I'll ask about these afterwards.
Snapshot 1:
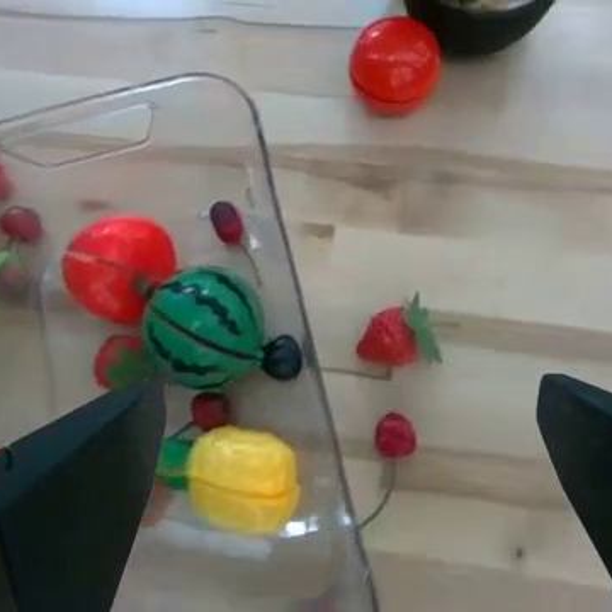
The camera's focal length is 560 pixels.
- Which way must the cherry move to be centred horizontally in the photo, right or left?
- right
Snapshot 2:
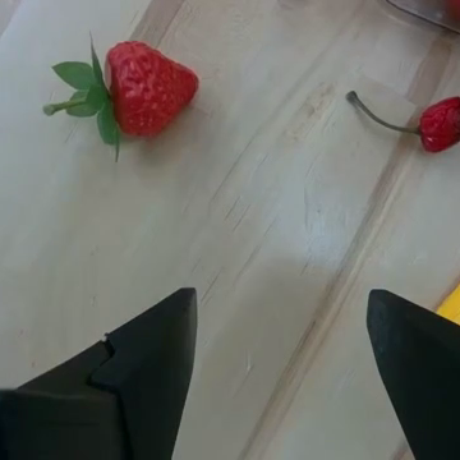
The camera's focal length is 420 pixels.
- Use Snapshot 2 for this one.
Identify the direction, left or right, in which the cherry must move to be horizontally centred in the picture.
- left
